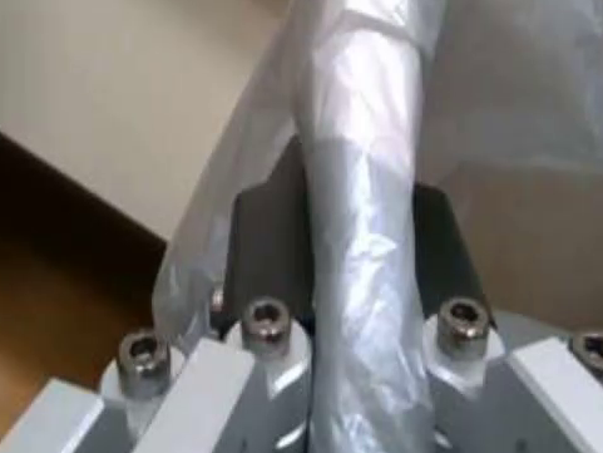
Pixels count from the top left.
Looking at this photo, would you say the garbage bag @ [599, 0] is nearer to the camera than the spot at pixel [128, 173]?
yes
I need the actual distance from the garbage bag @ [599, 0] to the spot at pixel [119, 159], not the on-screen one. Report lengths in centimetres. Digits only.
27
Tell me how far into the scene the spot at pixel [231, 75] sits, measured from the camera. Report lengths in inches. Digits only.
13
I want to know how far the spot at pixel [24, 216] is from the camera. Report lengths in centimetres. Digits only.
62
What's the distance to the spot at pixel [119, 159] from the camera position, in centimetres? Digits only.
35
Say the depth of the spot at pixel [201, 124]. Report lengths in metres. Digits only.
0.35
